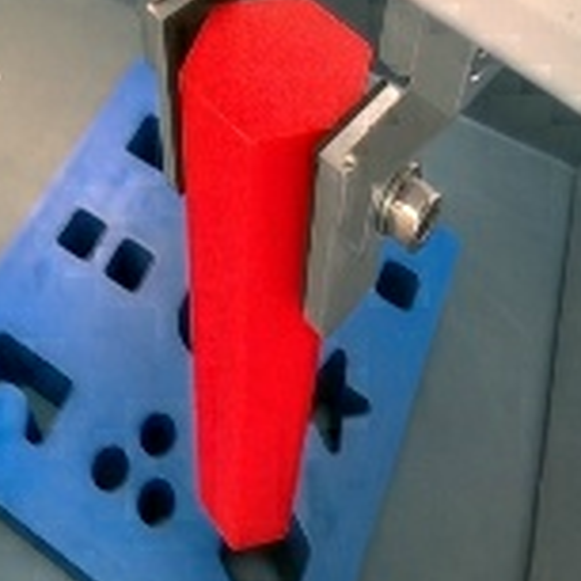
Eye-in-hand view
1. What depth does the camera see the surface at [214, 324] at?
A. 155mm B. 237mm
A.
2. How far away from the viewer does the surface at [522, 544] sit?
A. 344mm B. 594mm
A.
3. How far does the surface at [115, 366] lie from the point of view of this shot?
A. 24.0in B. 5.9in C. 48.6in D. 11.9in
D.
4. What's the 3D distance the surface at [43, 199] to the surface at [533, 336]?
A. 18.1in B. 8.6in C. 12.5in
C.
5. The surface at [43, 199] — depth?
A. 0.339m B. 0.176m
A.
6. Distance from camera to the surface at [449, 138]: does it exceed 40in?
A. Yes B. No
B.
